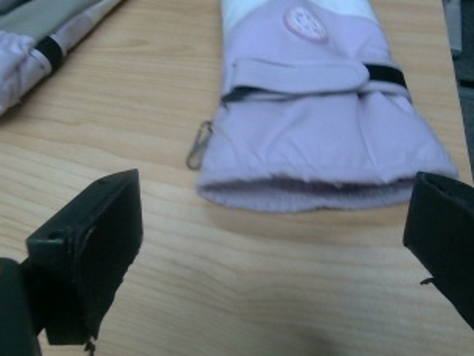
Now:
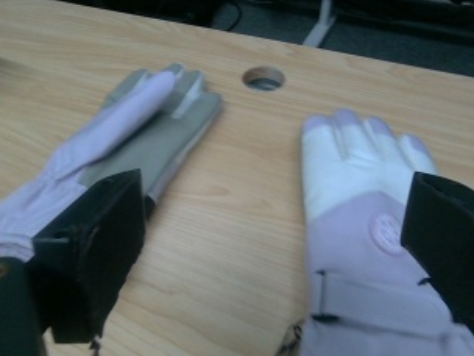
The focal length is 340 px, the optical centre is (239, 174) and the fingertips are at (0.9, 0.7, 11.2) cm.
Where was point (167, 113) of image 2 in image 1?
out of view
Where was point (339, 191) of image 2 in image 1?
[254, 0]
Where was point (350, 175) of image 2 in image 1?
out of view
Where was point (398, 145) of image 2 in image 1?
out of view
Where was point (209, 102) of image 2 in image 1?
out of view
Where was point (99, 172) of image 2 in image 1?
out of view
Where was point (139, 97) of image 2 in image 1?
out of view
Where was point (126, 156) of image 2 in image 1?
[26, 7]
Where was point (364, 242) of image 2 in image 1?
[279, 32]
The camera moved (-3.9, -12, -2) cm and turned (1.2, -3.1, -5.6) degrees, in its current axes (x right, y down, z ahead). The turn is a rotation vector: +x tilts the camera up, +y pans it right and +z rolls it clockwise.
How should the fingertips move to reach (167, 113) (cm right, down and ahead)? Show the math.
In image 1: out of view, so can't triangulate
Depth ≈ 32.3 cm
Right of the camera = (x − centre x) × depth / focal length = (167 − 239) × 32.3 / 340 = -6.8 cm
Down from the camera = (y − centre y) × depth / focal length = (113 − 174) × 32.3 / 340 = -5.8 cm
Offset = (right, down, depth) − fingertips = (-6.8, -5.8, 32.3) − (0.9, 0.7, 11.2) = (-7.7, -6.5, 21.1) cm
If I closed now, would that point be between the fingertips? no
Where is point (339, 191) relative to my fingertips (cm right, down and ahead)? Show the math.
In image 1: (254, 0)
Lens distortion: small
With the camera's turn undone = (254, 0) rotated by (-1.2, 3.1, 5.6) degrees = (289, 11)
Parallax in y = 11 − 191 = -180 px
Pixels from centre = 11 − 174 = -163 px
Depth = (focal length × move down − pixels from centre × move ahead) / parallax = (340 × (-12) − (-163) × (-2)) / (-180) = (-4080 − 326) / (-180) = -4406 / (-180) = 24.5 cm
Right of the camera = (x − centre x) × depth / focal length = (339 − 239) × 24.5 / 340 = 7.2 cm
Down from the camera = (y − centre y) × depth / focal length = (191 − 174) × 24.5 / 340 = 1.2 cm
Offset = (right, down, depth) − fingertips = (7.2, 1.2, 24.5) − (0.9, 0.7, 11.2) = (6.3, 0.5, 13.3) cm
If I closed now, would that point be between the fingertips? no
